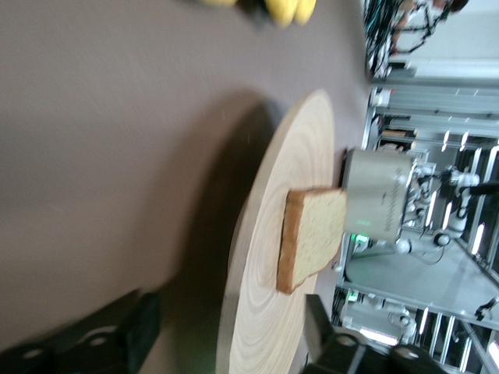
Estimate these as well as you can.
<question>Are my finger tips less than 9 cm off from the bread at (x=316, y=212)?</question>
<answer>no</answer>
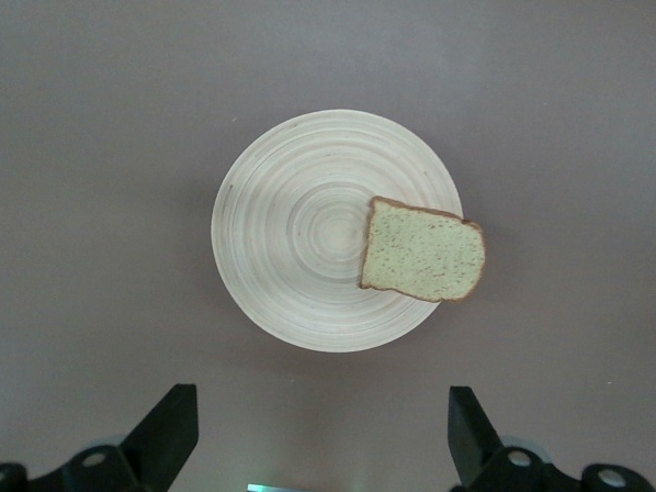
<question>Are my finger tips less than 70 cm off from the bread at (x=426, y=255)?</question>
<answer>yes</answer>
